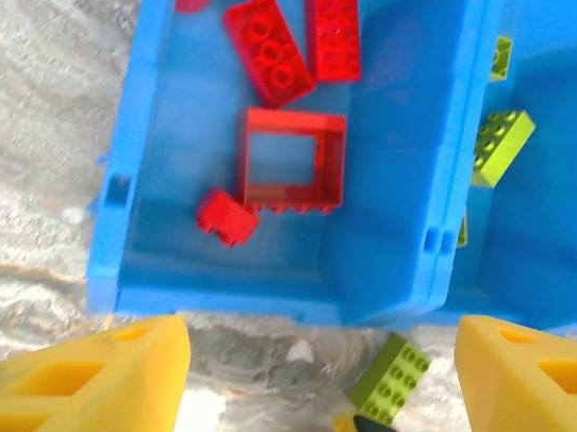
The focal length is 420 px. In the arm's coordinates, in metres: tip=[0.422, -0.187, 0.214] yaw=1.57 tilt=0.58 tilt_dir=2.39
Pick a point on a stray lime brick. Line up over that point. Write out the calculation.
Stray lime brick: at (391, 379)
Going straight down, the gripper lands at: (207, 234)
Error right in the image ≈ 0.136 m
Error up in the image ≈ -0.121 m
Image right, in the arm's axes = (cos(yaw), sin(yaw)) = (cos(1.57), sin(1.57)) = (0.001, 1.000)
Image up, in the arm's axes = (-sin(yaw), cos(yaw)) = (-1.000, 0.001)
Move = error right * image right + error up * image up = 0.136 * (0.001, 1.000) + (-0.121) * (-1.000, 0.001) = (0.121, 0.136) m
Target = tip + move = (0.422, -0.187) + (0.121, 0.136) = (0.543, -0.051) m
Distance to move = sqrt(0.121^2 + 0.136^2) = 0.182 m
Lined up before moving (within 0.02 m)? 0.182 >= 0.02, so no
